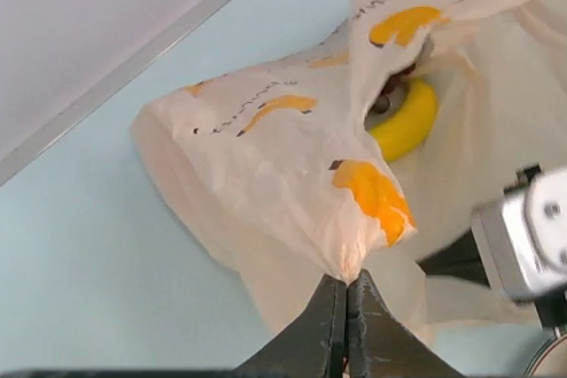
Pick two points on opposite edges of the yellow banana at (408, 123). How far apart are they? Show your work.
Real size ≈ 3.5 cm
Endpoints: (395, 113), (425, 137)
Size in the image = √((425 - 395)² + (137 - 113)²) = 38 px
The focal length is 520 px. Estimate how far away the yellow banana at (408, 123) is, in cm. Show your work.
Depth = focal length × real size / size in the image = 520 × 3.5 / 38 = 47.9 cm
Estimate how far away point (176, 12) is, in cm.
57.7
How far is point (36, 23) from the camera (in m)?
0.454
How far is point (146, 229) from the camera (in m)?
0.485
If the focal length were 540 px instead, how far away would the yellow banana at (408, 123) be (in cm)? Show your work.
Depth = focal length × real size / size in the image = 540 × 3.5 / 38 = 49.7 cm
